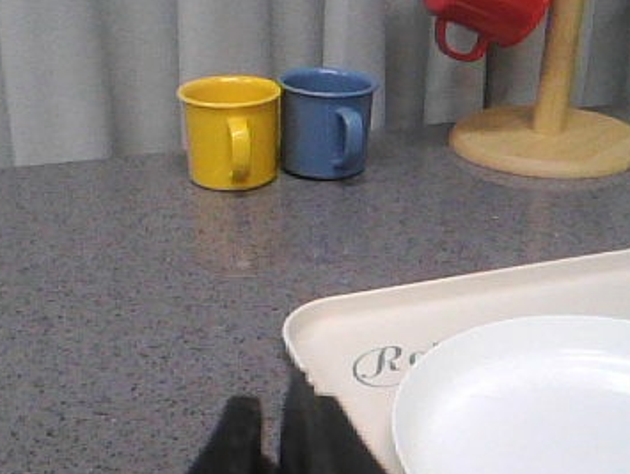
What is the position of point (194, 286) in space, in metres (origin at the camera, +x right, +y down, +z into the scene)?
(-0.070, 0.029, 0.502)

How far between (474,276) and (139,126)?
34.4 cm

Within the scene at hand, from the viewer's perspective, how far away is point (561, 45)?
682mm

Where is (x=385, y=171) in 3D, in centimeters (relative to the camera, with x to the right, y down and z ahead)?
(5.5, -5.1, 67.4)

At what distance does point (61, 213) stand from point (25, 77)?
127 mm

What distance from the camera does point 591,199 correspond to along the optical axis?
621 mm

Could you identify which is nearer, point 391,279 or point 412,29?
point 391,279

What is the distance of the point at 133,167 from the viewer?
683 millimetres

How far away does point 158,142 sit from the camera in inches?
28.37

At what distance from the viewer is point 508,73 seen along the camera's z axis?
795 millimetres

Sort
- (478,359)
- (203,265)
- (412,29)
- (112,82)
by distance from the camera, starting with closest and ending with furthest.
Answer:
(478,359) → (203,265) → (112,82) → (412,29)

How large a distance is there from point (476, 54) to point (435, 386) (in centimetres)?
35.1

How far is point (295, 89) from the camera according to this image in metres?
0.67

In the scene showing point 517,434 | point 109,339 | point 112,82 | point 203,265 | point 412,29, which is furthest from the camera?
point 412,29

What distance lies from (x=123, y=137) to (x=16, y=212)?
135 mm

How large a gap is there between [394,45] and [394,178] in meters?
0.15

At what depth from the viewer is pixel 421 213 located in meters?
0.60

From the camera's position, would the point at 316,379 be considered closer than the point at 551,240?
Yes

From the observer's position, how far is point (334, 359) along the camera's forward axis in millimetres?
427

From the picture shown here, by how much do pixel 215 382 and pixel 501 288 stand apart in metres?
0.18

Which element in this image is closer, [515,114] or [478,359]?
[478,359]

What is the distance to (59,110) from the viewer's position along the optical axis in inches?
26.59

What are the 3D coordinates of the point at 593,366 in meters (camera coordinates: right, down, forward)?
(0.131, 0.061, 0.413)
